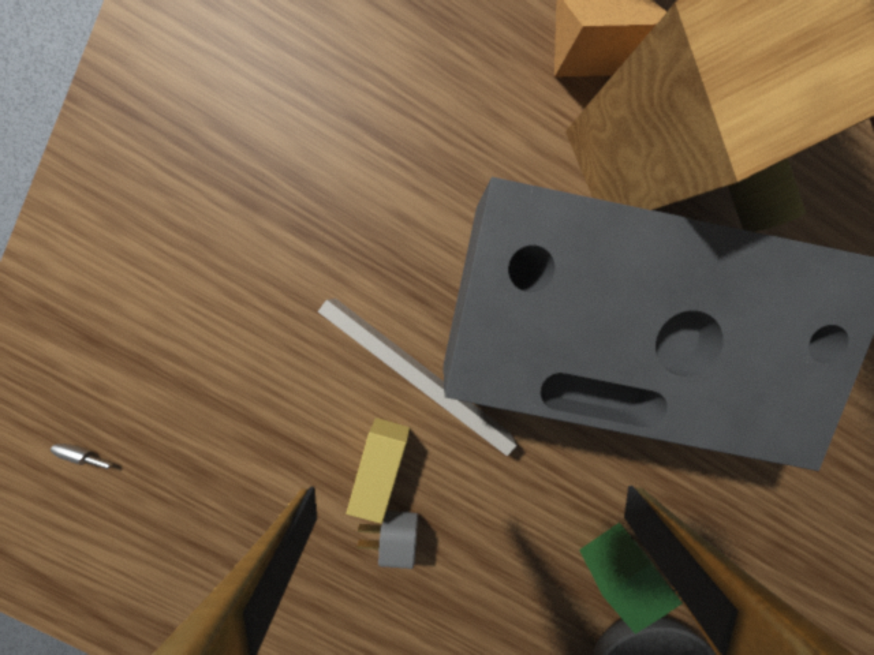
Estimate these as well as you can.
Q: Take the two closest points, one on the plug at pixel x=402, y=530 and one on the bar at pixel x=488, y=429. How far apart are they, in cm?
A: 7.9 cm
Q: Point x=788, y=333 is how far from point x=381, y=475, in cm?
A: 23.3 cm
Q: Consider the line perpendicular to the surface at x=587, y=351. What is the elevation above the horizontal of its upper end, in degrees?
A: 90°
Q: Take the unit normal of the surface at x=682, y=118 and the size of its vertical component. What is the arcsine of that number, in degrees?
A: 0°
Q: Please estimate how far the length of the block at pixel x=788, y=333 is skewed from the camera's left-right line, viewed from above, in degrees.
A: 11°
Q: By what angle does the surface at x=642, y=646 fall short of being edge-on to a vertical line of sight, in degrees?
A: 90°
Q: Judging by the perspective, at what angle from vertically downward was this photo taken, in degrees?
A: 8°
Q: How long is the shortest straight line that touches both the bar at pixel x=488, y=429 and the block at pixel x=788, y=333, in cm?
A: 0.9 cm
